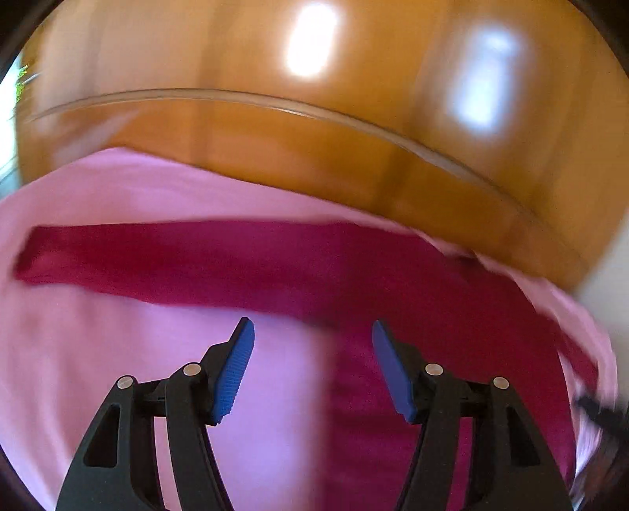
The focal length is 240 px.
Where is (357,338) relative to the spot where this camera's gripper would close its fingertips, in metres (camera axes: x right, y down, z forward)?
(0.033, 0.024, 0.046)

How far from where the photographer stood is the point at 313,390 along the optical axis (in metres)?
0.148

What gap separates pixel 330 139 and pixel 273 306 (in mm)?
311

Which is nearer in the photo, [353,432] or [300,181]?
[353,432]

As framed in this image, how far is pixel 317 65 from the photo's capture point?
28.6 centimetres

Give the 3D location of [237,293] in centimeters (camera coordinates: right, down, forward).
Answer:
(-6.3, 2.6, 18.8)

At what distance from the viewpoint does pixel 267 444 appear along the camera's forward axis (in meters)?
0.113

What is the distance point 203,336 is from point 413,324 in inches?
6.92

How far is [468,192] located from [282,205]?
37.5cm

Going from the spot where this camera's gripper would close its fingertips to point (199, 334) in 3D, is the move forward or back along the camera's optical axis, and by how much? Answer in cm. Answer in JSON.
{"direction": "forward", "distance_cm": 2.5}

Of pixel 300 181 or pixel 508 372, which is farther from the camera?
pixel 300 181

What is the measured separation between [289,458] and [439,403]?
0.355 feet

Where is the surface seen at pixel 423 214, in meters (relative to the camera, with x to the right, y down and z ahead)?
(0.223, -0.095, 0.453)

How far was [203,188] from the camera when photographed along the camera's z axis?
31.1cm

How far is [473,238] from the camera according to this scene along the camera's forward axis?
1.568 ft

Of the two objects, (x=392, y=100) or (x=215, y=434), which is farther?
(x=392, y=100)

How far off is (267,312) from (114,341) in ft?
0.415

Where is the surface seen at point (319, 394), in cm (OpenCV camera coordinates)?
(0.3, 9.0, 14.5)

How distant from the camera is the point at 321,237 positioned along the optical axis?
25.5 cm

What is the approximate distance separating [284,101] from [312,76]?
63 mm

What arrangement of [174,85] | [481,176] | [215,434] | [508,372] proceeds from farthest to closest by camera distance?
[481,176] > [174,85] > [508,372] > [215,434]

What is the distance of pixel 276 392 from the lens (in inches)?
5.54

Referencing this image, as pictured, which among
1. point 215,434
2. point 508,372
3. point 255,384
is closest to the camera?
point 215,434

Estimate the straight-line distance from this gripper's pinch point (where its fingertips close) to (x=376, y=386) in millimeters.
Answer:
70

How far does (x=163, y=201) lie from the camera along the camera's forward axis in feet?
0.852

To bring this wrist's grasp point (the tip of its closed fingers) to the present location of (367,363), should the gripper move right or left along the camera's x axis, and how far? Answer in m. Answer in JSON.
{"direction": "right", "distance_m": 0.038}

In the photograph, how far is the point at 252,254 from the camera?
0.220 m
